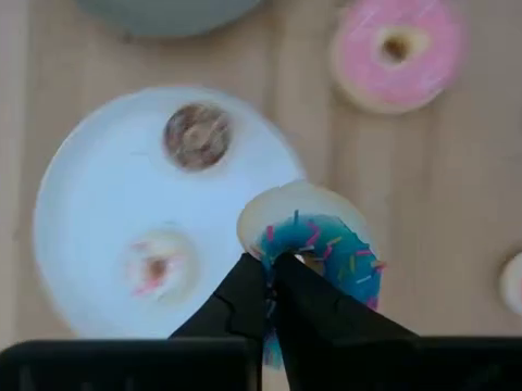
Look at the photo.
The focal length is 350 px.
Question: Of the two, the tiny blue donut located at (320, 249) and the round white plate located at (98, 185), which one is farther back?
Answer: round white plate

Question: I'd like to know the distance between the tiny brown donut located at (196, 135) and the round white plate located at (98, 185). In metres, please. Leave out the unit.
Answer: 0.082

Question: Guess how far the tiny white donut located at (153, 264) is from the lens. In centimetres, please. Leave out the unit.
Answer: 25.7

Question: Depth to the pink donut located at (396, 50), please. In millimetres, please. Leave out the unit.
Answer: 245

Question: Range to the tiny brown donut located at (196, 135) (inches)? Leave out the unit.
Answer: 10.0

